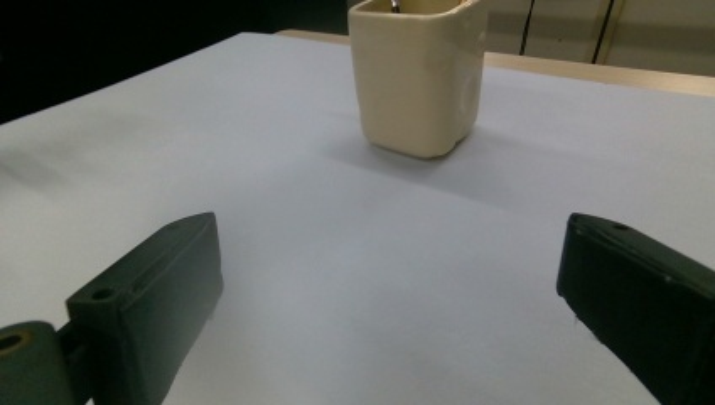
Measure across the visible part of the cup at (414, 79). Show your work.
Real size ≈ 9.5 cm
Endpoints: (354, 79), (479, 79)
Size in the image = 479 − 354 = 125 px
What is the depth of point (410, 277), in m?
0.211
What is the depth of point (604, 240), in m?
0.075
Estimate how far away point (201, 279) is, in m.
0.082
